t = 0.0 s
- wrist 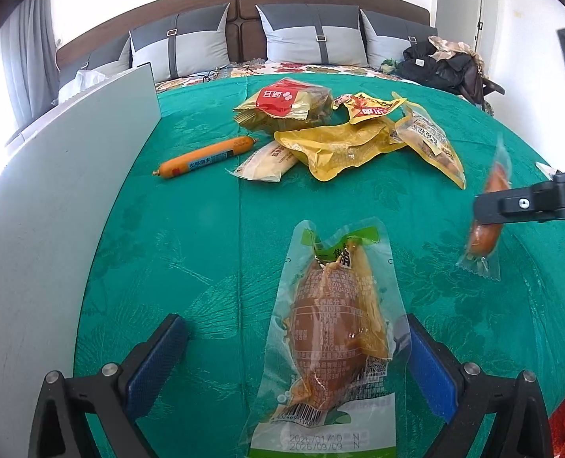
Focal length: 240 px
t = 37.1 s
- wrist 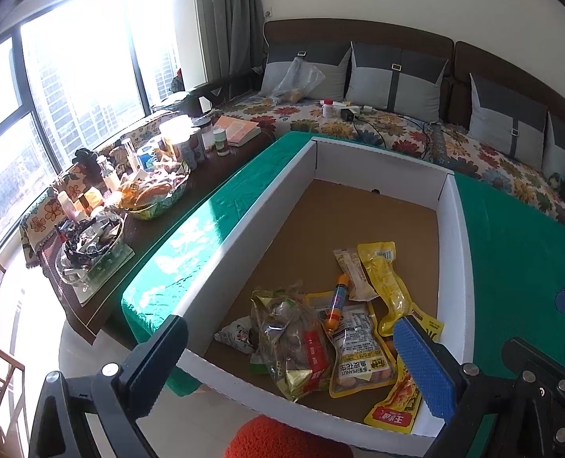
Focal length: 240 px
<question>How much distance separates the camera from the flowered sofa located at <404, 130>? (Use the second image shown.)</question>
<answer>Roughly 97.6cm</answer>
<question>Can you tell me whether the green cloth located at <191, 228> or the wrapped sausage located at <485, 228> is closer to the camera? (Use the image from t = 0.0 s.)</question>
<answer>The wrapped sausage</answer>
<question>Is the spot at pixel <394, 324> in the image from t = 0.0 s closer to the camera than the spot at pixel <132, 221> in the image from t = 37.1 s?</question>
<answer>Yes</answer>
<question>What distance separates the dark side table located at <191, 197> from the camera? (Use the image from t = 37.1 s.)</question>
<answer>Roughly 67.8cm</answer>
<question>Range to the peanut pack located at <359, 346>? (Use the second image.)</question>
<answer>Roughly 25.6cm</answer>
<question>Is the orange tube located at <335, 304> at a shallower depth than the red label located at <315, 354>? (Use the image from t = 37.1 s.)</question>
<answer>No</answer>
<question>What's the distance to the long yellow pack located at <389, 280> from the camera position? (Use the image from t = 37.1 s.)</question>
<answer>Roughly 33.2cm</answer>
